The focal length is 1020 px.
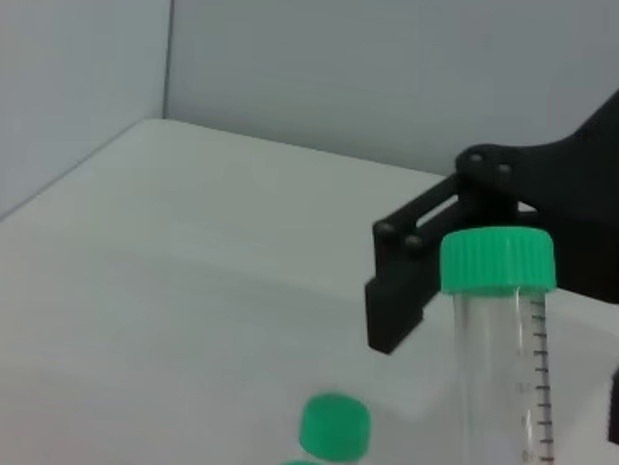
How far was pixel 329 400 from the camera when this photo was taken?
301mm

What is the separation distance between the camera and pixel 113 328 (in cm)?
54.5

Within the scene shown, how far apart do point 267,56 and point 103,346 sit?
37.4 cm

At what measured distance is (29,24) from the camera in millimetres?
610

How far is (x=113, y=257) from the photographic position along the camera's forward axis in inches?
24.27

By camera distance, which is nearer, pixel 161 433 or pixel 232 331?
pixel 161 433

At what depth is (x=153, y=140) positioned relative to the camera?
805 mm

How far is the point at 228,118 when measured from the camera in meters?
0.862

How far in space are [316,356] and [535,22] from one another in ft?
1.168

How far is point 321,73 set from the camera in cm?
82.7

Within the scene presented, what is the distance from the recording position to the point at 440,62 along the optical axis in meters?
0.801

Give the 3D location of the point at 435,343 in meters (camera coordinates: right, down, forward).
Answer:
(0.071, 0.062, 0.582)

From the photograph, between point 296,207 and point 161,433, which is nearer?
point 161,433

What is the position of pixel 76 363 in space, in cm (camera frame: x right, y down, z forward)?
(-11.7, 6.6, 51.1)

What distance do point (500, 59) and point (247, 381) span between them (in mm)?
385

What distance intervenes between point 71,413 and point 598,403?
0.271 m

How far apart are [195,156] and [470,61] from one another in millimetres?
226

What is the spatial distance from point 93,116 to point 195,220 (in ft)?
0.409

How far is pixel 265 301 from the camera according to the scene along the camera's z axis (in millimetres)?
595

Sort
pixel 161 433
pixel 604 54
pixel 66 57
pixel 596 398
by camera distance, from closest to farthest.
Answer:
pixel 161 433 < pixel 596 398 < pixel 66 57 < pixel 604 54

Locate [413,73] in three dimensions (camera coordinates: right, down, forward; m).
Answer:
(0.082, -0.126, 0.809)

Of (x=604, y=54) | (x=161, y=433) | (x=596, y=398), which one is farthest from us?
(x=604, y=54)
